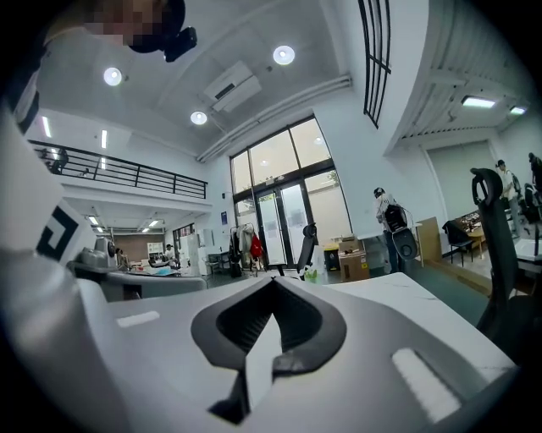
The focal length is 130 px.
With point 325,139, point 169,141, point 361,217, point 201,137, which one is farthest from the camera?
point 201,137

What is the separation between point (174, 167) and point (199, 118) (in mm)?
1815

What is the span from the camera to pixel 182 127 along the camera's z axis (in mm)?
3598

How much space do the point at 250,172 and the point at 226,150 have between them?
4.429ft

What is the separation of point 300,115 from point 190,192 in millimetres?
4321

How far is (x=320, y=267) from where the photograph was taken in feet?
8.468

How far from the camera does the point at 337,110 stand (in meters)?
2.503

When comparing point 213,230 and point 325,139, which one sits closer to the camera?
point 325,139

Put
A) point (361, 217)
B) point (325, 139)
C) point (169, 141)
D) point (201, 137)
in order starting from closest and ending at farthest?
point (361, 217), point (325, 139), point (169, 141), point (201, 137)

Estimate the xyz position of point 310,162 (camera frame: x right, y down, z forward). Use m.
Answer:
(0.997, -1.371, 3.128)

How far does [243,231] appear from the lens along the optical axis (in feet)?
11.393

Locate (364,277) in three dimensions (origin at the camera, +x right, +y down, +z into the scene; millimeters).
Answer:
(1531, 1041, 1725)

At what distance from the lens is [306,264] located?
125.0 cm

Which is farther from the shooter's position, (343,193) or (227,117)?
(227,117)

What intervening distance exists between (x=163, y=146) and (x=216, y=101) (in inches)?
91.32

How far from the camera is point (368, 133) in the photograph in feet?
7.093

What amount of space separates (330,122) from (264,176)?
2.356 metres

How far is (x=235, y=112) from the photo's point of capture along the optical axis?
137.01 inches

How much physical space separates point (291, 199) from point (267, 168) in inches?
49.52

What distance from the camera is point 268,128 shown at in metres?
3.571

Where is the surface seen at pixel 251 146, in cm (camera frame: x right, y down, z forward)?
(-70.9, -240.6, 414.2)

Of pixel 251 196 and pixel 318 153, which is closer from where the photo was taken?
pixel 318 153

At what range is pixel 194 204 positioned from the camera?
397.7 centimetres
